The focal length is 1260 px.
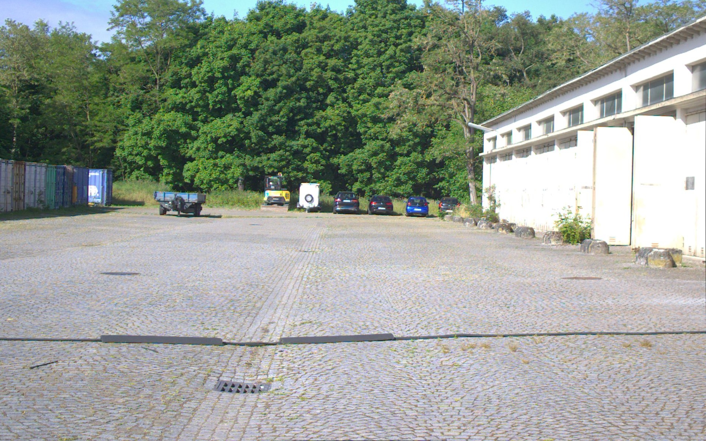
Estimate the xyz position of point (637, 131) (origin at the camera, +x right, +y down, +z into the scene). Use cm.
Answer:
(857, -250, 3769)

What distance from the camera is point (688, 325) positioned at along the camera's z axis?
581 inches

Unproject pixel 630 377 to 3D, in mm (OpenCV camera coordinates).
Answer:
(2393, 1375, 10788)

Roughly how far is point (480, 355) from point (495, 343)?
3.13 ft

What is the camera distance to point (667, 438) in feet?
26.6

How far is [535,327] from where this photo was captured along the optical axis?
1469 cm

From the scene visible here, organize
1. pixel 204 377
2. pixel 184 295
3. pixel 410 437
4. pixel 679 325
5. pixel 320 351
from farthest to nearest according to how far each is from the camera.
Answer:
pixel 184 295 → pixel 679 325 → pixel 320 351 → pixel 204 377 → pixel 410 437

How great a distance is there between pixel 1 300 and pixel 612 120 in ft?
88.8

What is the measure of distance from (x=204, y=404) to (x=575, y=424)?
276 centimetres

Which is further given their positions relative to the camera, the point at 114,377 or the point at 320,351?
the point at 320,351

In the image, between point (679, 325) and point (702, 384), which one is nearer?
point (702, 384)

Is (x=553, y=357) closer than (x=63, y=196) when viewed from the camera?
Yes

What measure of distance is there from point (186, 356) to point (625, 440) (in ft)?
17.0

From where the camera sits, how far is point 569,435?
8.18 m

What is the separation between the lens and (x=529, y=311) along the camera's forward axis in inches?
653

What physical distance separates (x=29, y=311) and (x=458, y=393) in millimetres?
7041

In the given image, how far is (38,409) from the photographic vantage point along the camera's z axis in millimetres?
8829

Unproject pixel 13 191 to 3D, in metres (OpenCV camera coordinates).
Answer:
(-15.51, -1.11, 57.93)

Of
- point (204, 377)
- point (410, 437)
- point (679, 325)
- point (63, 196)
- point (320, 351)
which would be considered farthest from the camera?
point (63, 196)

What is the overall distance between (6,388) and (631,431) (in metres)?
4.69

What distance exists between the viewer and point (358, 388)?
10286mm

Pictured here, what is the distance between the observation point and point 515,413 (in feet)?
29.6

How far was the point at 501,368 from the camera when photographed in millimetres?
11383
